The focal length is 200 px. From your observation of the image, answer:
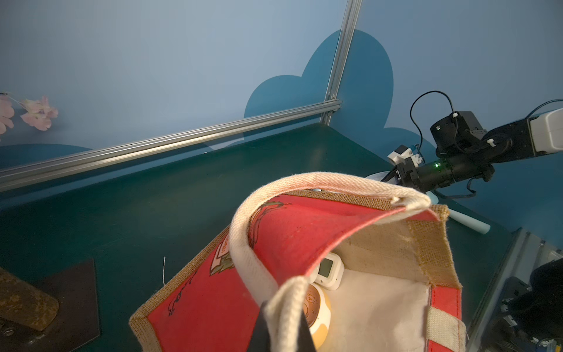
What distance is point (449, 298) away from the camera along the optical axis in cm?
24.5

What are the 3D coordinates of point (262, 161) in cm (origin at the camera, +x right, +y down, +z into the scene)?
(-5.1, -7.2, 62.2)

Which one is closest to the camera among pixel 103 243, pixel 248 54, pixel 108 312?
pixel 108 312

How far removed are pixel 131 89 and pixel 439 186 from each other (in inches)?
28.36

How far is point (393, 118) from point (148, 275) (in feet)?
2.74

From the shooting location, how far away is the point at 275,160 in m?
0.63

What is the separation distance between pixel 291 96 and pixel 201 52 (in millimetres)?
355

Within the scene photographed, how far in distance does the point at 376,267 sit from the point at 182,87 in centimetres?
58.3

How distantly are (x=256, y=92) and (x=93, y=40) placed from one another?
401 millimetres

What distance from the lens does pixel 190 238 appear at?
0.41 m

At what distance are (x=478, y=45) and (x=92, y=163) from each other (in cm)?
97.9

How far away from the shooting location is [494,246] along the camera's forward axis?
0.49 metres

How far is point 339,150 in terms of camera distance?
2.380 feet

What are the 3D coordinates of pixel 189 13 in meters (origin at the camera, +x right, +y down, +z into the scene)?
(-0.204, -0.369, 0.449)

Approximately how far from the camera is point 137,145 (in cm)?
48.9

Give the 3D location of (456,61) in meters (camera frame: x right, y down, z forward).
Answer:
(0.492, -0.325, 0.545)

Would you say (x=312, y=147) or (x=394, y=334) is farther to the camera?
(x=312, y=147)

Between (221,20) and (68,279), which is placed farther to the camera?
(221,20)

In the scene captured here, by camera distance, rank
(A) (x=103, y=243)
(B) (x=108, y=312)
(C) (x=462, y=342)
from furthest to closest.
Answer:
1. (A) (x=103, y=243)
2. (B) (x=108, y=312)
3. (C) (x=462, y=342)

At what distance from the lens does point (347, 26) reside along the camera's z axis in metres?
0.71

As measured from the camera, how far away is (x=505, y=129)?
334 millimetres

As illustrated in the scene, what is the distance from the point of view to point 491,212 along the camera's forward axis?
23.17 inches

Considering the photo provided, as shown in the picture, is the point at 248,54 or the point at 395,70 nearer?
the point at 248,54
